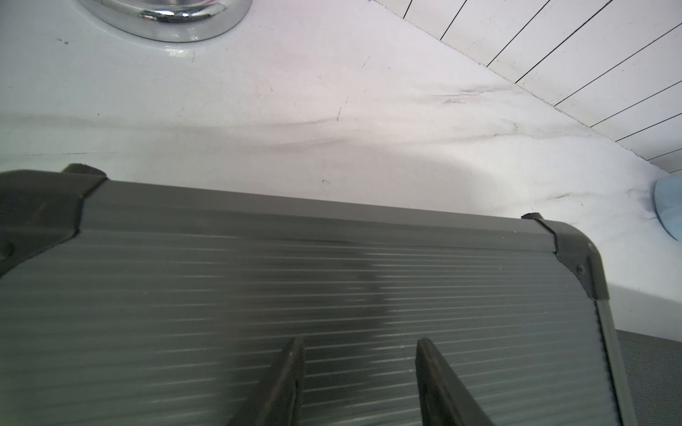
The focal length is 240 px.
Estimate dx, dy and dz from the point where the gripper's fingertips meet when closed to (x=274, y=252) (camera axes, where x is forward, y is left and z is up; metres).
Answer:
(0.026, 0.036, 0.032)

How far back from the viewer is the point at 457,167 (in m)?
0.268

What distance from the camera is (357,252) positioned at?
0.435 feet

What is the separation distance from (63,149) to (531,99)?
50.9 cm

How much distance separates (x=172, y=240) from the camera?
4.27 inches

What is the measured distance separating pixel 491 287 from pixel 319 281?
0.350 ft

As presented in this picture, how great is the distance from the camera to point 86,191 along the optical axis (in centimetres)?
10.1

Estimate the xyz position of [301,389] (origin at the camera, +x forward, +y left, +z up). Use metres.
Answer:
(0.091, 0.017, -0.063)

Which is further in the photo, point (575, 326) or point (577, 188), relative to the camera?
point (577, 188)

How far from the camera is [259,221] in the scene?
4.75 inches

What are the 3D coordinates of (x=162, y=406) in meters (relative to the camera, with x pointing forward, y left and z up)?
(0.094, 0.073, -0.071)

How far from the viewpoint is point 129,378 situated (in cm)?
9.3

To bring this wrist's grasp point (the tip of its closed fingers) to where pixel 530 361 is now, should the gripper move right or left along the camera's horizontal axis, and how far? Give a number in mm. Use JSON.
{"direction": "right", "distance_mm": 110}

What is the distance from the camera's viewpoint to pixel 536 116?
0.334 meters

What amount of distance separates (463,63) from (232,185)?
32.3 cm

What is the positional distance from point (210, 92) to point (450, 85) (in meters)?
0.269

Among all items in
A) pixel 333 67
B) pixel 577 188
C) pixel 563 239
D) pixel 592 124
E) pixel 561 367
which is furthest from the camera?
pixel 592 124

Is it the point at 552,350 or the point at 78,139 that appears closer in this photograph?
the point at 552,350

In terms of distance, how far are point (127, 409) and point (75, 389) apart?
0.019m

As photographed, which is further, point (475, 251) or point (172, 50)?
point (172, 50)

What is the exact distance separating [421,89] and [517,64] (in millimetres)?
171

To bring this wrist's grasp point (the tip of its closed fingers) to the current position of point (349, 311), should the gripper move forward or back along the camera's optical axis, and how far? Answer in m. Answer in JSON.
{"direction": "forward", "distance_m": 0.028}

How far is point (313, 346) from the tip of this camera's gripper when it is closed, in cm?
2.7

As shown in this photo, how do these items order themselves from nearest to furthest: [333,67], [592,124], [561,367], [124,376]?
[124,376] → [561,367] → [333,67] → [592,124]

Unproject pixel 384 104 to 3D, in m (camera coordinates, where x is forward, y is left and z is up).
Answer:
(0.257, -0.042, 0.111)

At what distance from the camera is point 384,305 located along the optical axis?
128 millimetres

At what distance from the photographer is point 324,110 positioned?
9.29 inches
